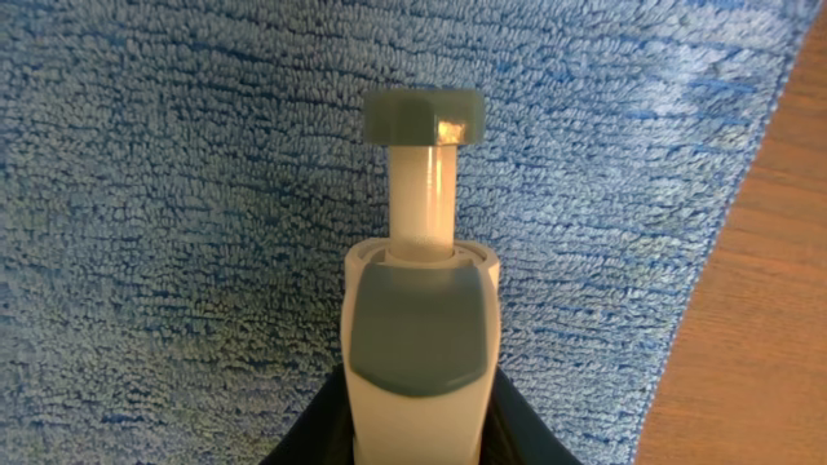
the pipette @ (420, 349) distance (gripper tips)	36 mm.
TCP to the cloth @ (169, 233) along tool axis	17 mm.
left or right the cloth @ (169, 233)	Left.
